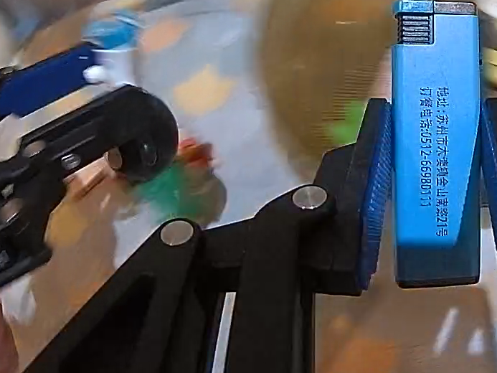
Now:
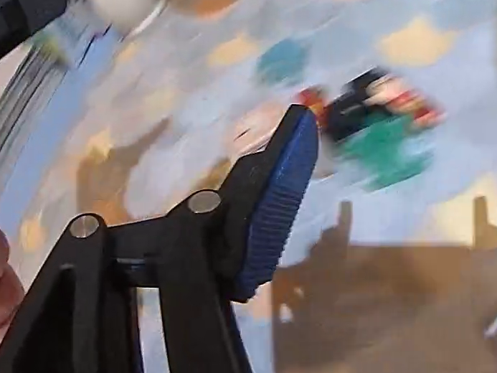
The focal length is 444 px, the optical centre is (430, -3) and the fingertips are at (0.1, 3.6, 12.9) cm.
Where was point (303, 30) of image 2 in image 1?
[118, 80]
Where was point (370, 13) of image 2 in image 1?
[169, 62]
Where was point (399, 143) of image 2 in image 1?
[180, 186]
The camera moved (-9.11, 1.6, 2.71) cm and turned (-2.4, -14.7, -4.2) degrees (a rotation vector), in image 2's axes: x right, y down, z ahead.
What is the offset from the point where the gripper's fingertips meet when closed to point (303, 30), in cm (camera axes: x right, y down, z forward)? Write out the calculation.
In image 1: (118, 80)
Lens distortion: too large to triangulate
Estimated depth ≈ 37.1 cm
Right of the camera ≈ -10.9 cm
Down from the camera ≈ 2.8 cm
Offset = (right, down, depth) - fingertips = (-10.9, 2.8, 37.1) - (0.1, 3.6, 12.9) = (-11.0, -0.8, 24.2) cm
Between the fingers? no
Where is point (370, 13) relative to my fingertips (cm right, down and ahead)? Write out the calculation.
In image 1: (169, 62)
Lens distortion: too large to triangulate
Estimated depth ≈ 36.5 cm
Right of the camera = (x - centre x) · depth / focal length = (370 - 430) · 36.5 / 444 = -4.9 cm
Down from the camera = (y - centre y) · depth / focal length = (13 - (-3)) · 36.5 / 444 = 1.3 cm
Offset = (right, down, depth) - fingertips = (-4.9, 1.3, 36.5) - (0.1, 3.6, 12.9) = (-5.0, -2.3, 23.6) cm
Between the fingers? no
